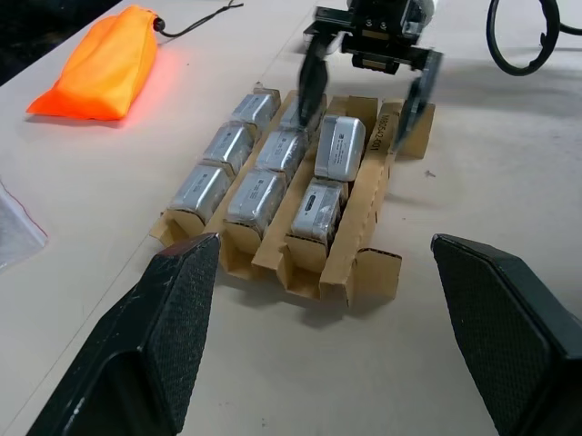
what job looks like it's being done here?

silver blocks are being handled in a cardboard tray with dividers, seemingly to pack or unpack them.

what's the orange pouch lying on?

a pale tabletop

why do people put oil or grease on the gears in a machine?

it cuts down friction so the gears run smoothly and wear out more slowly.

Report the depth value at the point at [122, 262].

About 0.285m.

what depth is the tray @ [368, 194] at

About 0.237m.

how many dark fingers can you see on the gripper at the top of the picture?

two fingers

